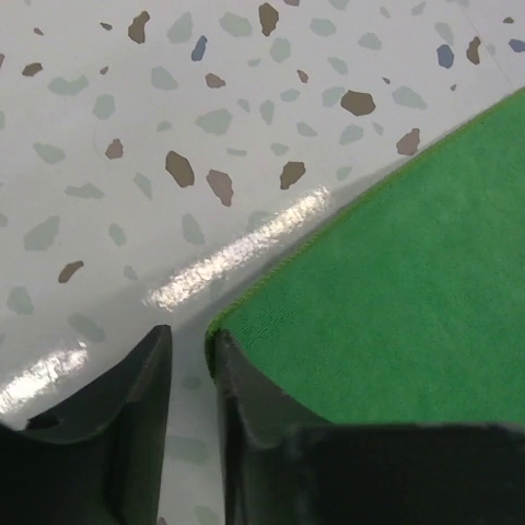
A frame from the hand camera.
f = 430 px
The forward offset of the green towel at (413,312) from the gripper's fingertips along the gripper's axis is 5.4 cm.
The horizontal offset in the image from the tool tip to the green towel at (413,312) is 11.7 cm to the right.
